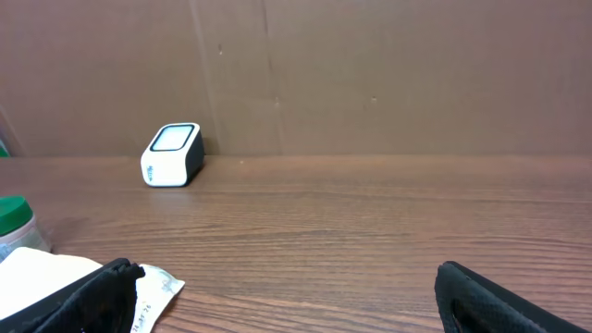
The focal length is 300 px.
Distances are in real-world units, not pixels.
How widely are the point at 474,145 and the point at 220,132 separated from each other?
52.6cm

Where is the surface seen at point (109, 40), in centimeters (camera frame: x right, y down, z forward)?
(-39.2, -26.7, 63.5)

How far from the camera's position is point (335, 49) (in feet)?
1.808

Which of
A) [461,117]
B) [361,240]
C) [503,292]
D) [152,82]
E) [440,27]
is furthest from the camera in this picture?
[152,82]

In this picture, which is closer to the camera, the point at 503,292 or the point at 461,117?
the point at 503,292

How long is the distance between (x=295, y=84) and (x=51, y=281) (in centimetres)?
47.7

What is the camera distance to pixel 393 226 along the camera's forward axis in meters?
0.403

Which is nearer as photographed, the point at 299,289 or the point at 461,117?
the point at 299,289

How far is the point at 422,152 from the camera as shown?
60.4 centimetres

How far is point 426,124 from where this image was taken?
1.896ft

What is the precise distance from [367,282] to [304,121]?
378 millimetres

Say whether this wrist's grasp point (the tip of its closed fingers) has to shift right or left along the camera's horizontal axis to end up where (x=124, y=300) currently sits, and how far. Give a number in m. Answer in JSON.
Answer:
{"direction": "left", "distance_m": 0.050}

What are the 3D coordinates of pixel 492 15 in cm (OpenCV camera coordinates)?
(32.1, -24.2, 47.9)

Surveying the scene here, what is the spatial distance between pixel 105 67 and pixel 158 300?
580 mm

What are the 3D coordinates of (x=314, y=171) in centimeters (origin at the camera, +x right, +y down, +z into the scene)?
(4.0, 1.2, 57.6)

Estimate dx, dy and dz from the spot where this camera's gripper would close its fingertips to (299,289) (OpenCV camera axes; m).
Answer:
(0.006, 0.098, 0.224)

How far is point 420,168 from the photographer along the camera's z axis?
0.544 meters

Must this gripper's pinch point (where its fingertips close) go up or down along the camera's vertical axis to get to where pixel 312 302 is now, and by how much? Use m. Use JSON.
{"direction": "down", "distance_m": 0.104}

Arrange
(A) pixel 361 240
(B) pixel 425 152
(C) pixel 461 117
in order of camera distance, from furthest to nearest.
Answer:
1. (B) pixel 425 152
2. (C) pixel 461 117
3. (A) pixel 361 240

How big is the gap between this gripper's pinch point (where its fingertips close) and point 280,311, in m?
0.231

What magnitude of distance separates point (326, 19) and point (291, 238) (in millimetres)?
385

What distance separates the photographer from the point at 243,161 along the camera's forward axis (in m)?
0.649

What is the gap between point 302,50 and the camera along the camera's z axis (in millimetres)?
564

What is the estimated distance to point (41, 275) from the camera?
33.3 centimetres

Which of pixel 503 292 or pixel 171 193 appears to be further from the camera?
pixel 171 193

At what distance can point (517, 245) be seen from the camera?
348 millimetres

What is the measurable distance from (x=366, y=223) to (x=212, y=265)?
210 millimetres
